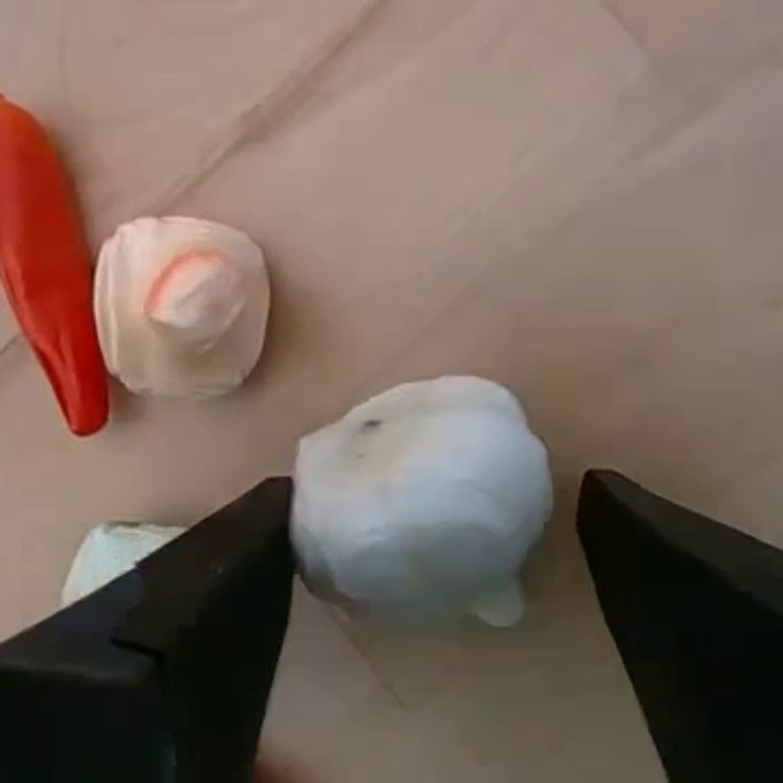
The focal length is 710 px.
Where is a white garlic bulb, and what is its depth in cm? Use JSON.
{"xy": [423, 499], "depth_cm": 8.8}
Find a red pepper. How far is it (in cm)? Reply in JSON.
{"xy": [31, 249], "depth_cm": 11.2}
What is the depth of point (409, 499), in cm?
8.8
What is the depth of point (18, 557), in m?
0.125
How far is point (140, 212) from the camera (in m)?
0.116
